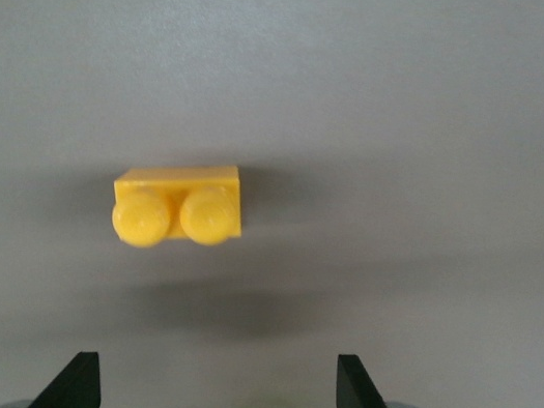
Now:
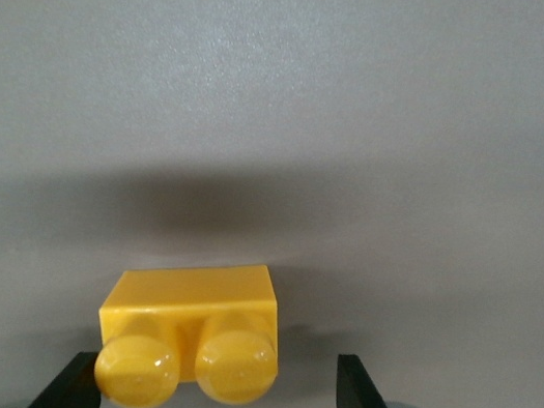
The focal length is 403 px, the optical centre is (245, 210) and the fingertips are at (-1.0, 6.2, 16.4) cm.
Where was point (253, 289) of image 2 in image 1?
[223, 173]
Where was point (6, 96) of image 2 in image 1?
[43, 33]
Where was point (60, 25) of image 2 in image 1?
out of view
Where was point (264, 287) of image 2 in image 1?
[232, 172]
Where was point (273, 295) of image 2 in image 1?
[237, 177]
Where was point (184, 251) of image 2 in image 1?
[176, 153]
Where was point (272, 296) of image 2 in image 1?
[236, 176]
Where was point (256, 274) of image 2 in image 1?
[228, 168]
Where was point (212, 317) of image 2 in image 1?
[192, 189]
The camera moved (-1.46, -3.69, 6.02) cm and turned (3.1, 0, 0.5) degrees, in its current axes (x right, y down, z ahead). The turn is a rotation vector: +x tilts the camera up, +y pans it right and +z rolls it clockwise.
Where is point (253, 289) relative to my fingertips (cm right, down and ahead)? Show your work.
Match in image 1: (223, 173)
Lens distortion: small
Without the rotation = (223, 173) rotated by (-3.1, 0, -0.5) degrees = (223, 195)
Disparity in y = 195 − 289 = -94 px
Pixels from centre = 195 − 210 = -15 px
Depth = (focal length × move down − pixels from centre × move ahead) ÷ disparity = (403 × (-3.69) − (-15) × 6.02) ÷ (-94) = (-1487.07 − (-90.3)) ÷ (-94) = -1396.77 ÷ (-94) = 14.9 cm
Right of the camera = (x − centre x) × depth ÷ focal length = (253 − 245) × 14.9 ÷ 403 = 0.3 cm
Down from the camera = (y − centre y) × depth ÷ focal length = (289 − 210) × 14.9 ÷ 403 = 2.9 cm
Offset = (right, down, depth) − fingertips = (0.3, 2.9, 14.9) − (-1.0, 6.2, 16.4) = (1.3, -3.3, -1.5) cm
Between the fingers? no
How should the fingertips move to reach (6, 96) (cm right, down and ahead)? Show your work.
Match in image 1: (43, 33)
Lens distortion: small
Without the rotation = (43, 33) rotated by (-3.1, 0, -0.5) degrees = (46, 60)
Disparity in x = 46 − 6 = 40 px
Pixels from centre = 46 − 245 = -199 px
Depth = (focal length × move right − pixels from centre × move ahead) ÷ disparity = (403 × (-1.46) − (-199) × 6.02) ÷ 40 = (-588.38 − (-1197.98)) ÷ 40 = 609.6 ÷ 40 = 15.2 cm
Right of the camera = (x − centre x) × depth ÷ focal length = (6 − 245) × 15.2 ÷ 403 = -9.0 cm
Down from the camera = (y − centre y) × depth ÷ focal length = (96 − 210) × 15.2 ÷ 403 = -4.3 cm
Offset = (right, down, depth) − fingertips = (-9.0, -4.3, 15.2) − (-1.0, 6.2, 16.4) = (-8.0, -10.5, -1.2) cm
Between the fingers? no
